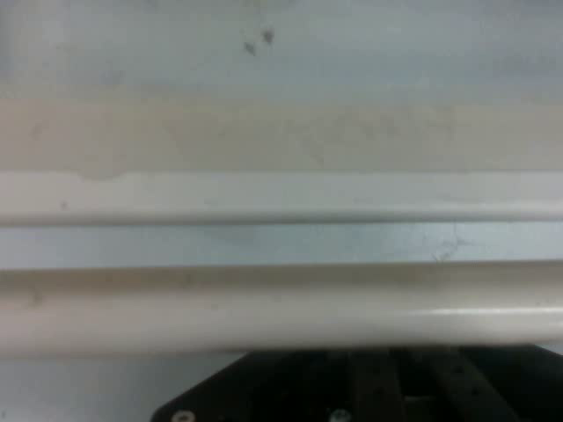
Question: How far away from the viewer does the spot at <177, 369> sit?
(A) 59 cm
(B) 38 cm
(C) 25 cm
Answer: (C)

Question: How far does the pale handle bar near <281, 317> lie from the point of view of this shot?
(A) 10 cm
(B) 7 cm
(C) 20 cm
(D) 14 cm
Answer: (D)

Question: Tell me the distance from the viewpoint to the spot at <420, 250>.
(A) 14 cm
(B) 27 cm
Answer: (B)

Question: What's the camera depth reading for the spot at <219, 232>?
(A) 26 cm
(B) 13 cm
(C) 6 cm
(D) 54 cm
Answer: (A)

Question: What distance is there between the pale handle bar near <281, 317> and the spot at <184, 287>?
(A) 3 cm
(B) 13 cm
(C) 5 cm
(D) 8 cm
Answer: (A)

